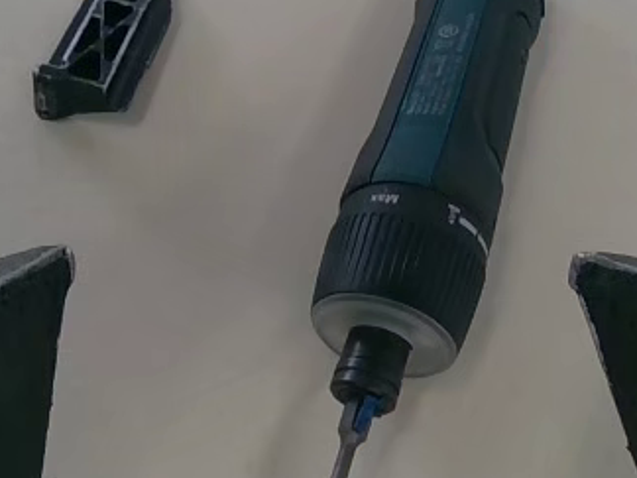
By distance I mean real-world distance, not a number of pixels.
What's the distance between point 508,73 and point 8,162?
about 13.6 cm

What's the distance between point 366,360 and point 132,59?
about 11.4 cm

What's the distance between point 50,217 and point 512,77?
about 12.6 cm

